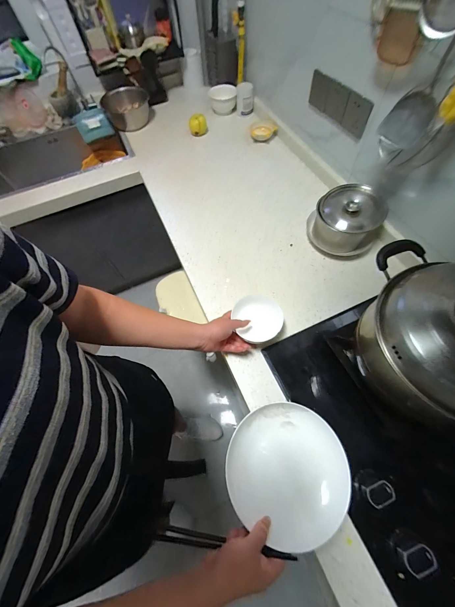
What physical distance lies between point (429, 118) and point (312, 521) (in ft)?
2.541

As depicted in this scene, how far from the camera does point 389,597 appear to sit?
42.1 cm

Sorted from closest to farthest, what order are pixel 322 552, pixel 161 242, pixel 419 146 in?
pixel 322 552 → pixel 419 146 → pixel 161 242

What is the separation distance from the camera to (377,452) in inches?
19.66

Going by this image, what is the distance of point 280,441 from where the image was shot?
0.465m

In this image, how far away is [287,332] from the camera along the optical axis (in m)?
0.636

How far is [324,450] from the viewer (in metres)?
0.440

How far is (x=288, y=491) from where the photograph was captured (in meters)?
0.421

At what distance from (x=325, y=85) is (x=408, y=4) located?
0.251 meters

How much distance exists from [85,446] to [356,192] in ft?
2.654

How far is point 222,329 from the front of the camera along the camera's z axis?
53.5 cm

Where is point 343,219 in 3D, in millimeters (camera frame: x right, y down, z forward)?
(316, -227, 675)

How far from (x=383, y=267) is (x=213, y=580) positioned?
1.746ft

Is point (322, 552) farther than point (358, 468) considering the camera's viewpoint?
No

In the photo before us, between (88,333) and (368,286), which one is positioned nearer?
(88,333)

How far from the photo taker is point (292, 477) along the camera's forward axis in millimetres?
433

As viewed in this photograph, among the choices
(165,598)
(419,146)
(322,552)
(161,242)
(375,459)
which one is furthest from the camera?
(161,242)

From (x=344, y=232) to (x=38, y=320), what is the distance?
0.687 metres

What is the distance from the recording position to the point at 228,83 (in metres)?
1.032

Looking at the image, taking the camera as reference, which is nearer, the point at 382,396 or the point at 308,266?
the point at 382,396

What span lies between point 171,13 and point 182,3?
9.3cm

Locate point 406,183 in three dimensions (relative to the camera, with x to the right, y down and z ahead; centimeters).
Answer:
(45.7, -30.6, 63.4)

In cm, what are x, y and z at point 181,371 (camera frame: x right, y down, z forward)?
(-25.4, 37.2, 136.3)
